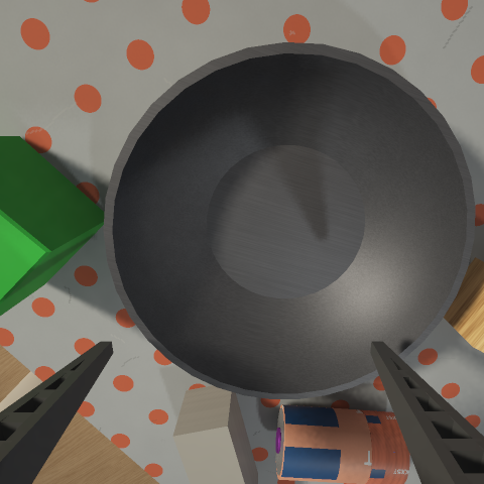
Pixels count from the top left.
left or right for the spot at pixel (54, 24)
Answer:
left
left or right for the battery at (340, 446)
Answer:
right
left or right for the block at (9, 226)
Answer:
left
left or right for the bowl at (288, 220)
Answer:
right
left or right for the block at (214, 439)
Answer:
left
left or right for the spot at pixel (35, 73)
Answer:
left
